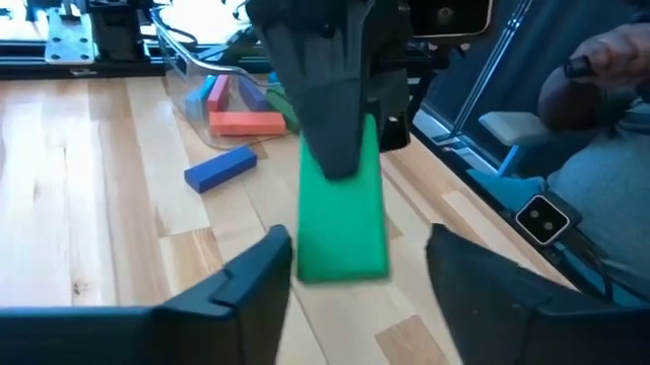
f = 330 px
Starting at the green block at pixel (341, 254) in the picture, which horizontal direction leads away from the red bar block at pixel (231, 123), left or right?
1) left
2) right
Answer:
2) right
To slide the green block at pixel (341, 254) horizontally in the image until it touches the red bar block at pixel (231, 123), which way does the green block at pixel (341, 254) move, right or left?
1) left
2) right
Answer:
1) left
Does the green block at pixel (341, 254) fall short of being as close to the camera as the red bar block at pixel (231, 123)?
1) no
2) yes
Answer:
1) no
